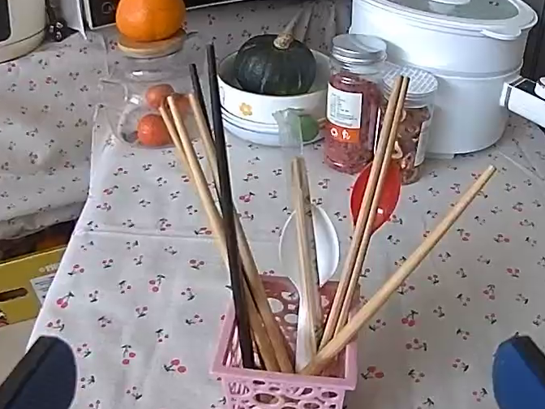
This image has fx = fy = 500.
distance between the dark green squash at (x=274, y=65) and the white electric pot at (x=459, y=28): 8.5 in.
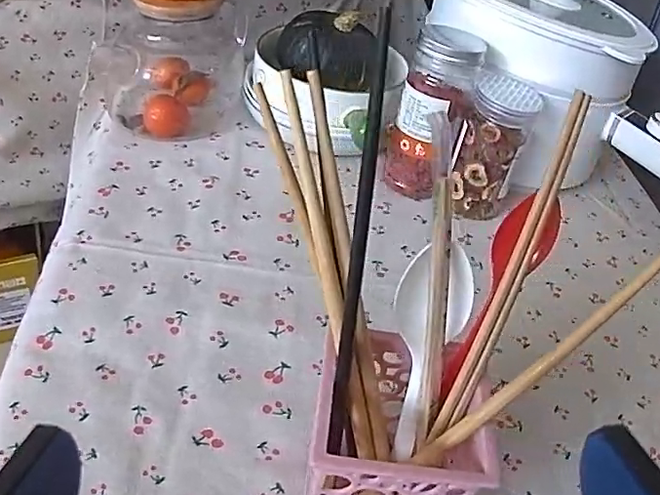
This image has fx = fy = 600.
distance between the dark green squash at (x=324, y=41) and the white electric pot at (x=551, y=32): 7.9 in.
